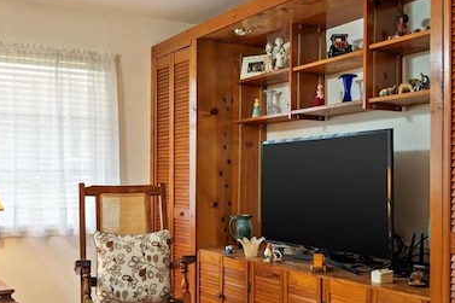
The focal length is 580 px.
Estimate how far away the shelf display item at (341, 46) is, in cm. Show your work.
Edge pixels: (329, 47), (352, 47)
Real size ≈ 13.4 cm
Apparent size = 352 − 329 = 23 px
Depth = focal length × real size ÷ apparent size = 580 × 13.4 ÷ 23 = 337.9 cm
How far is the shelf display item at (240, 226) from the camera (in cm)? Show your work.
Edge pixels: (240, 214), (240, 239)
Real size ≈ 16.8 cm
Apparent size = 239 − 214 = 25 px
Depth = focal length × real size ÷ apparent size = 580 × 16.8 ÷ 25 = 389.8 cm
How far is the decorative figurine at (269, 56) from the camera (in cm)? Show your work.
Edge pixels: (270, 41), (268, 71)
Real size ≈ 19.9 cm
Apparent size = √((270 − 268)² + (71 − 41)²) = 30 px
Depth = focal length × real size ÷ apparent size = 580 × 19.9 ÷ 30 = 384.7 cm
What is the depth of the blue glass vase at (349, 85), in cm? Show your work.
Edge pixels: (348, 73), (348, 102)
Real size ≈ 16.3 cm
Apparent size = 102 − 73 = 29 px
Depth = focal length × real size ÷ apparent size = 580 × 16.3 ÷ 29 = 326.0 cm
